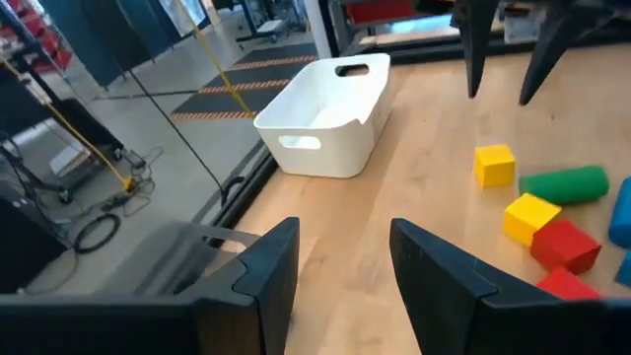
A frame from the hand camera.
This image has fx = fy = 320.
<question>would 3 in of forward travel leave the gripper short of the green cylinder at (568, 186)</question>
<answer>yes</answer>
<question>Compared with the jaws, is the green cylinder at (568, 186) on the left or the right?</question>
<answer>Confirmed: right.</answer>
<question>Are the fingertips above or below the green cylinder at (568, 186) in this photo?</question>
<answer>The fingertips appear below the green cylinder at (568, 186) in the photo.</answer>
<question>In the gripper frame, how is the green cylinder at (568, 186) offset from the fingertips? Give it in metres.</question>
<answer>Move 0.207 m to the right, 0.044 m down and 0.162 m forward.</answer>
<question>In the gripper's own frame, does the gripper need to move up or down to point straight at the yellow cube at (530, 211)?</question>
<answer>In the tool frame, pointing straight at the yellow cube at (530, 211) requires the gripper to move down.</answer>
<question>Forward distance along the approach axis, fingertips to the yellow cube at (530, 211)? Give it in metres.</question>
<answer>Around 0.140 m forward.</answer>
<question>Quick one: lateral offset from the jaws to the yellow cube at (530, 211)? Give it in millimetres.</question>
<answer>Looks like 164 mm to the right.</answer>
